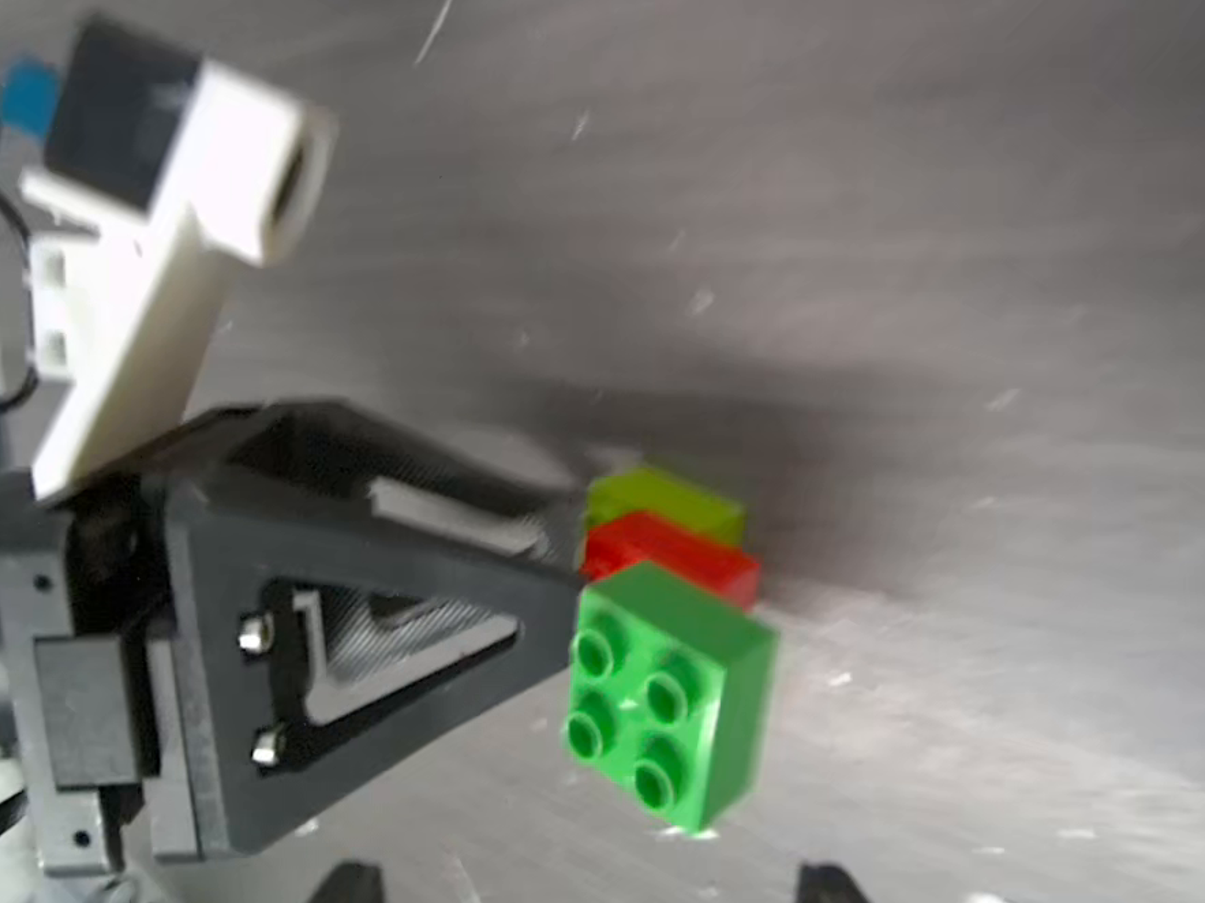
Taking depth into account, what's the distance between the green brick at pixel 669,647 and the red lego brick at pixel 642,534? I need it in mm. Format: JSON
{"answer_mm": 39}
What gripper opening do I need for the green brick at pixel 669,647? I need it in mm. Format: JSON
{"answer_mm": 36}
